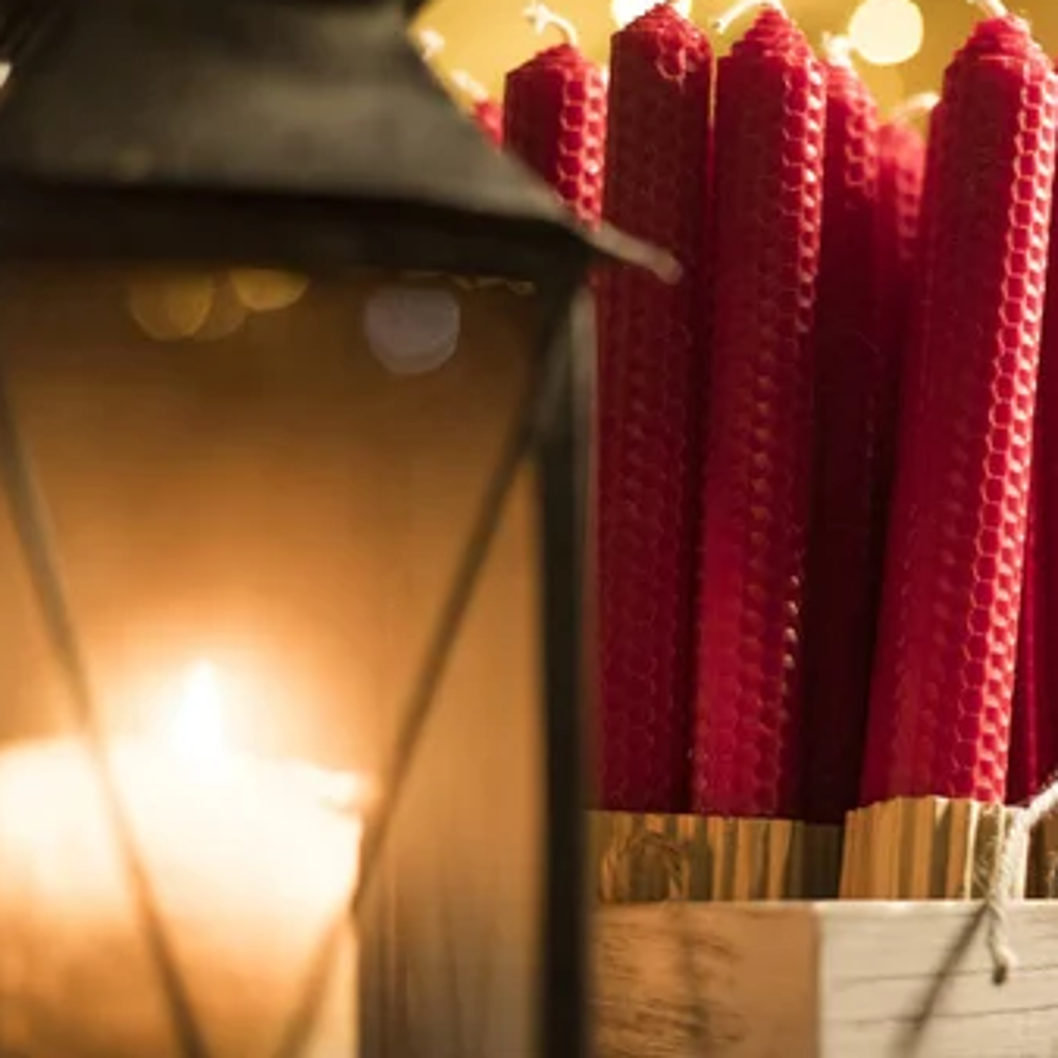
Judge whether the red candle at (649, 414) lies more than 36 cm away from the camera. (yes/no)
Yes.

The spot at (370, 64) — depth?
69.7 cm.

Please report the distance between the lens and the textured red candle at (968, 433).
81.9 cm.

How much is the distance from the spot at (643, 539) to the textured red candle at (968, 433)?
8.8 cm.

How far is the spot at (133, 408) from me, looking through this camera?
78.1 cm.

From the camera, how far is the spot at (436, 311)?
75.9 cm.

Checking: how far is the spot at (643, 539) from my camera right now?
83.1 cm.

